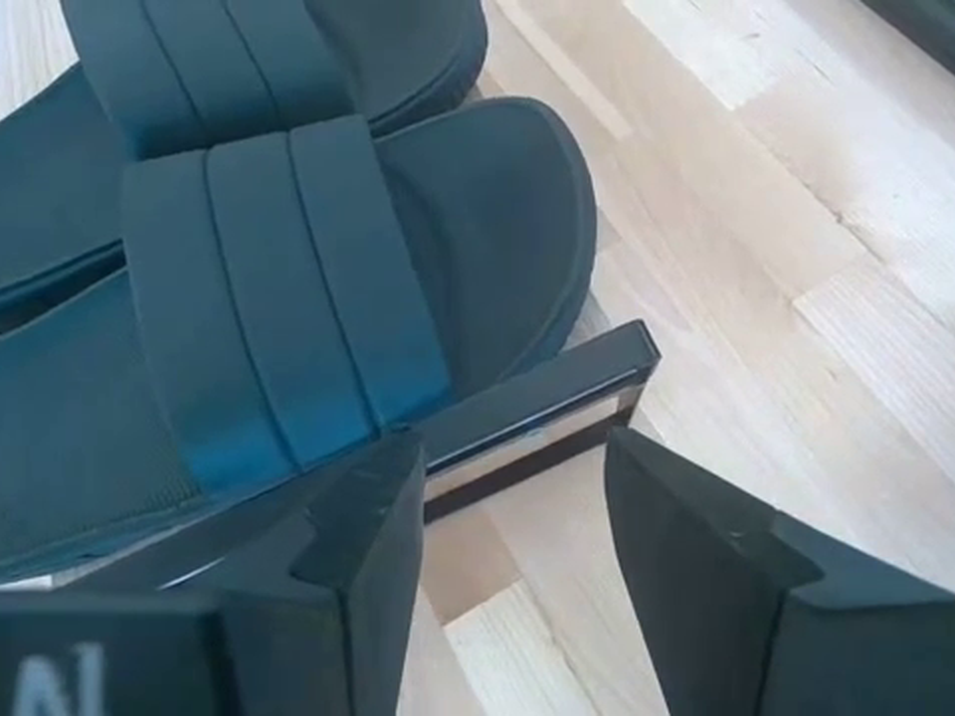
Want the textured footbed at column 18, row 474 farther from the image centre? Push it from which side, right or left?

Right.

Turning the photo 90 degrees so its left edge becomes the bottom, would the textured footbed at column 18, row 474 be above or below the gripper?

Below.

